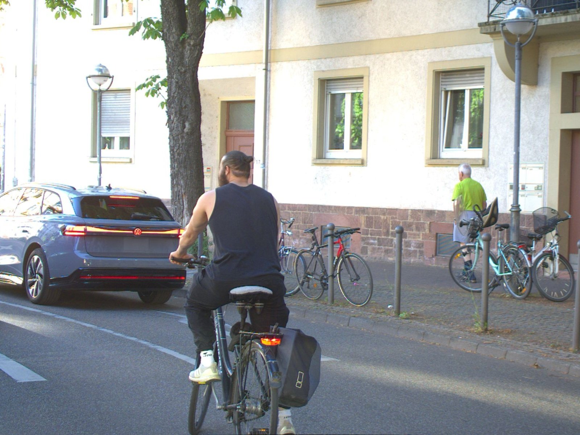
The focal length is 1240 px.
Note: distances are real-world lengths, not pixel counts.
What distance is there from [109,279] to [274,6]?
11458 mm

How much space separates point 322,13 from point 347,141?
98.8 inches

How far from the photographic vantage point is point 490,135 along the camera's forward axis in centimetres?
2153

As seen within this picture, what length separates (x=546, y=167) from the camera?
1967 centimetres

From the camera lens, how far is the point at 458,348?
1263cm

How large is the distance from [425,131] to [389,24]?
7.22 ft

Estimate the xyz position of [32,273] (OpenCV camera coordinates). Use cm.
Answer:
(-330, 72, 1599)

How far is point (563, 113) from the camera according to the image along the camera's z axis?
19.4 meters

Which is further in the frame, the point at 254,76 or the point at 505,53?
the point at 254,76

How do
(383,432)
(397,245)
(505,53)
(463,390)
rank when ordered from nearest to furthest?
(383,432), (463,390), (505,53), (397,245)

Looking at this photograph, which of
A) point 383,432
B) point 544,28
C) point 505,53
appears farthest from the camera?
point 505,53

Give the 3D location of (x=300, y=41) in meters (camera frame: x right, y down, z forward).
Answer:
(0.21, -3.46, 24.52)

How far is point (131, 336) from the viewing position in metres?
12.6

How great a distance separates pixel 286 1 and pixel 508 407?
16804mm

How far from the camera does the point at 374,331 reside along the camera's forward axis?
14052mm

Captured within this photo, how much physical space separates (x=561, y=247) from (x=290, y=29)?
410 inches

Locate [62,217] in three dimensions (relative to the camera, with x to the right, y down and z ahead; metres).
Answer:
(-2.82, 0.00, 15.47)

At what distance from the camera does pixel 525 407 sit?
908 cm

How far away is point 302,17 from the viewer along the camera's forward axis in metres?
24.4

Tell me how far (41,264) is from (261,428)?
32.0 feet

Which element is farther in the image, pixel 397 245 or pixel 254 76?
pixel 254 76

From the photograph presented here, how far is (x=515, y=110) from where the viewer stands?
799 inches

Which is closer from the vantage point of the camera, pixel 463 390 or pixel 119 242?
pixel 463 390
